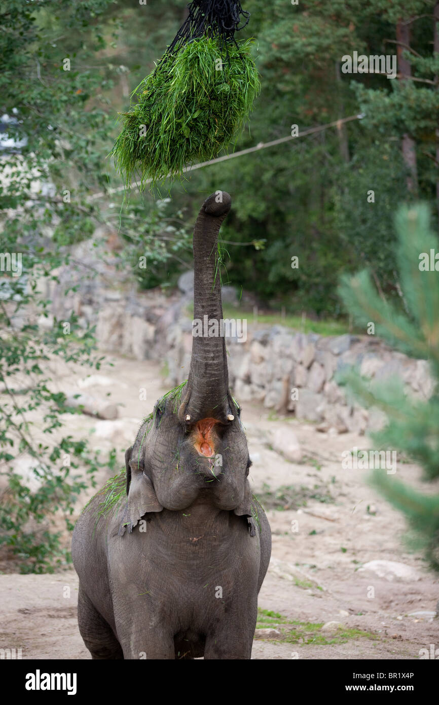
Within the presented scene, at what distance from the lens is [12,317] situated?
883cm

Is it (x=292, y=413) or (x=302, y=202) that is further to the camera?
(x=302, y=202)

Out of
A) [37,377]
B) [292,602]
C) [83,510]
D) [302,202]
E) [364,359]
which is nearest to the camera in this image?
[83,510]

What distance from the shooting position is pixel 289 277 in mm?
21516

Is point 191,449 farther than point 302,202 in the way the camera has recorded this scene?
No

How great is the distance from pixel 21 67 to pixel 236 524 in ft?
20.5

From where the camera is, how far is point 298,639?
19.9 feet

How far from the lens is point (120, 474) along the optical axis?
4957 millimetres

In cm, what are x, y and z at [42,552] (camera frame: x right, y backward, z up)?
(-195, -838, -220)

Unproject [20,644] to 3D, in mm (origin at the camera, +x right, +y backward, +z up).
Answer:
(-1493, -5715, -2194)

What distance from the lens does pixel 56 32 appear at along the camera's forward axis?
29.0ft

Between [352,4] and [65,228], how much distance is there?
335 inches

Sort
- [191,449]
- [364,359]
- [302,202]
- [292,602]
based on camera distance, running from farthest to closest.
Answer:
[302,202], [364,359], [292,602], [191,449]

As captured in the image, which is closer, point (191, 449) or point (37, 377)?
point (191, 449)

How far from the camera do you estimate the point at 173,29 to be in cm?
2617

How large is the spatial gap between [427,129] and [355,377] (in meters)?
11.3

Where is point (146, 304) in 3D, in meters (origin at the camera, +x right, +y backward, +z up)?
(-2.37, -24.64, 1.57)

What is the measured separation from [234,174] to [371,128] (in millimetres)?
7225

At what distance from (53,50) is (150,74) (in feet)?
17.8

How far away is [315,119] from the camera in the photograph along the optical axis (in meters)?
21.2

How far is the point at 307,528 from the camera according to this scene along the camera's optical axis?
1092 cm

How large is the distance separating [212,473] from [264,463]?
10.1m

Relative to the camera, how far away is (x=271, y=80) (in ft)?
57.5
